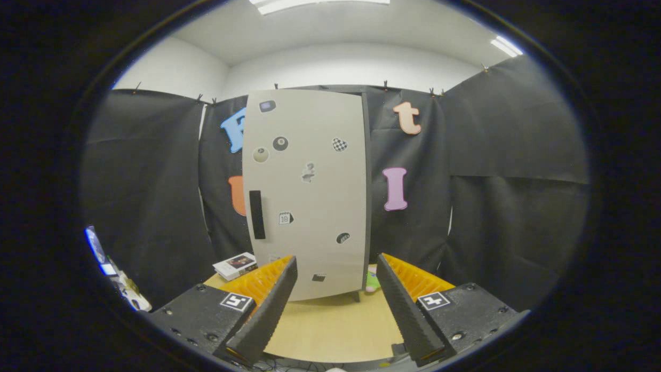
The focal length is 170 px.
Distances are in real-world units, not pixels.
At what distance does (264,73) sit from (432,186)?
165.7 centimetres

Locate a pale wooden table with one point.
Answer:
[332, 326]

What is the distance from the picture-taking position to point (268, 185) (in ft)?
1.34

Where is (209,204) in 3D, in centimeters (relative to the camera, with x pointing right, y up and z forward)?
(-86.4, -13.9, 102.6)

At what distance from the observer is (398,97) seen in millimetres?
1034

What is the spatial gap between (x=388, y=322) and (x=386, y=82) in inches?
62.54

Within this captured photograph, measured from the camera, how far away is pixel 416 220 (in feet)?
3.50

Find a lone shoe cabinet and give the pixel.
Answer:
(305, 193)

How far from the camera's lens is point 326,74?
3.498ft

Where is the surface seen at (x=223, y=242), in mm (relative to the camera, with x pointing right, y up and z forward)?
(-811, -470, 1074)

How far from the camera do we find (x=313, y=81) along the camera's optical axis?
1079 millimetres

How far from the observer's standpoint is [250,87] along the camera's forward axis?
43.89 inches

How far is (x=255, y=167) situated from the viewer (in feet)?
1.30

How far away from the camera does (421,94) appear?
1.01 m

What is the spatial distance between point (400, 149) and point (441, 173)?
347mm

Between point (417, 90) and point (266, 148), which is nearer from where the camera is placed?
point (266, 148)

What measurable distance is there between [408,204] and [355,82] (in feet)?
3.45

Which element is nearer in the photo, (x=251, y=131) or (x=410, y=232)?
(x=251, y=131)
